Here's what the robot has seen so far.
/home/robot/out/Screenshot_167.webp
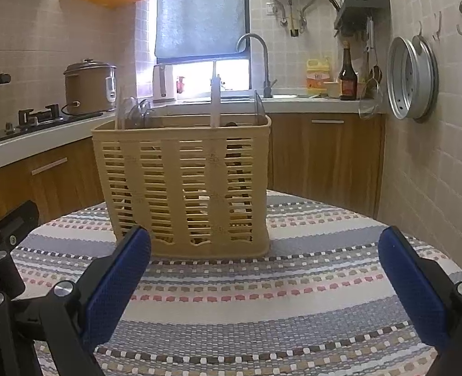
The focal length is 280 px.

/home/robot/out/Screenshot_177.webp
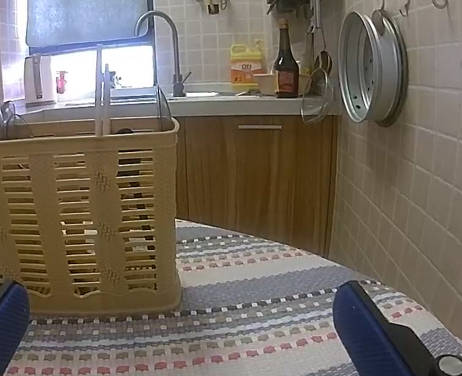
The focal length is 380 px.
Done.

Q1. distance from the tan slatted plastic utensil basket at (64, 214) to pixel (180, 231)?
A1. approx. 20.3 cm

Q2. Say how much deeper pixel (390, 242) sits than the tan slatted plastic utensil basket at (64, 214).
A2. approx. 56.3 cm

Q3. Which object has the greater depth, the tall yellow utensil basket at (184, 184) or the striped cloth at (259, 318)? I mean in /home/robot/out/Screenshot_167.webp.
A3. the tall yellow utensil basket

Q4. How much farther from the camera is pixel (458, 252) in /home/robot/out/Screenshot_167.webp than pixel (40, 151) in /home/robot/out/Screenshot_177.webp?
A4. 24.5 cm

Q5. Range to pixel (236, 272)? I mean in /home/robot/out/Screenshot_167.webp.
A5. approx. 28.7 cm

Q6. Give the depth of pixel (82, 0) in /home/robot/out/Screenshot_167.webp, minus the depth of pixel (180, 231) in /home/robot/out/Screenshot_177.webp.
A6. 79.2 cm

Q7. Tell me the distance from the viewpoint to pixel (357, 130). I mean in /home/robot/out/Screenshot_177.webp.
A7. approx. 102.8 cm

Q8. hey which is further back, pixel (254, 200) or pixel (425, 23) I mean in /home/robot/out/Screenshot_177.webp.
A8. pixel (254, 200)

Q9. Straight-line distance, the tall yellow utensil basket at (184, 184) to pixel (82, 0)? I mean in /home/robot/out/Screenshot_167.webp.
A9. approx. 167.9 cm

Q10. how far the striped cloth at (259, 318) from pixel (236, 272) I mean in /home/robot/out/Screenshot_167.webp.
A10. approx. 6.9 cm

